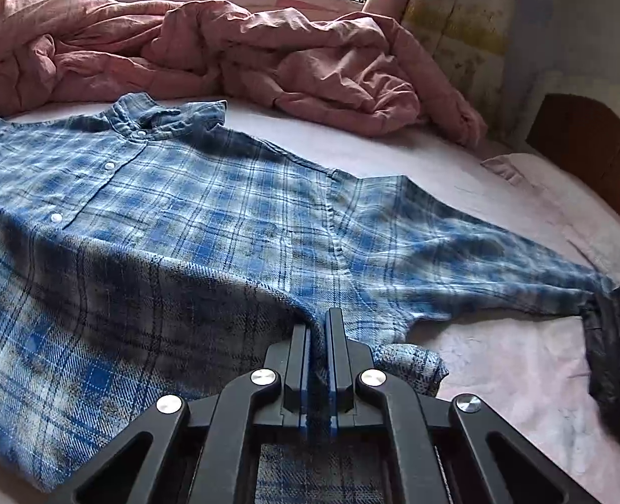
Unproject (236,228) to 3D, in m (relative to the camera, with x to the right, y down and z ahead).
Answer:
(-0.063, -0.020, 0.259)

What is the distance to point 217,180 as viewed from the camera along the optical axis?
0.32 meters

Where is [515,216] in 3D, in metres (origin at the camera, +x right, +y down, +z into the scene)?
(0.372, -0.060, 0.467)

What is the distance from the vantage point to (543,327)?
24.7 centimetres

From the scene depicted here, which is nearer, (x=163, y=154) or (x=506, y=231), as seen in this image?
(x=163, y=154)

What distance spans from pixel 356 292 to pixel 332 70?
1.677 feet

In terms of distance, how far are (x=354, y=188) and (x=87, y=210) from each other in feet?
0.97

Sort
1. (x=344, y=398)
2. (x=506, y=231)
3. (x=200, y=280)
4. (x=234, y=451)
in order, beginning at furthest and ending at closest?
(x=506, y=231), (x=200, y=280), (x=344, y=398), (x=234, y=451)

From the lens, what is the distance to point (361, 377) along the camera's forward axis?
2.92 inches

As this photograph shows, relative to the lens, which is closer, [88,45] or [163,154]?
[163,154]

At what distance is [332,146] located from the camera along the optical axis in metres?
0.47

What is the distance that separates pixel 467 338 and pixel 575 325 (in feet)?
0.64

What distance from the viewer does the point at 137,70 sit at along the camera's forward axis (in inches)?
17.31

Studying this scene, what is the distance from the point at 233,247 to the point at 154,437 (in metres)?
0.20

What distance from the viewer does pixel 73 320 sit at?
127 millimetres

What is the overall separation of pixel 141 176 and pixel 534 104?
1.50 m

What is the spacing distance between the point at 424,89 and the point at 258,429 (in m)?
0.88

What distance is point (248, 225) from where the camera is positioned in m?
0.27

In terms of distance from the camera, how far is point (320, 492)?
9.2cm

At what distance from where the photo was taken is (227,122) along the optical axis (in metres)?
0.45

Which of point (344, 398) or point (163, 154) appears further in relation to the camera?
point (163, 154)

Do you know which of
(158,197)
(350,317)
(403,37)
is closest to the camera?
(350,317)

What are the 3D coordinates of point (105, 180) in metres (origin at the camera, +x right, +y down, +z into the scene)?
(-0.211, -0.070, 0.259)
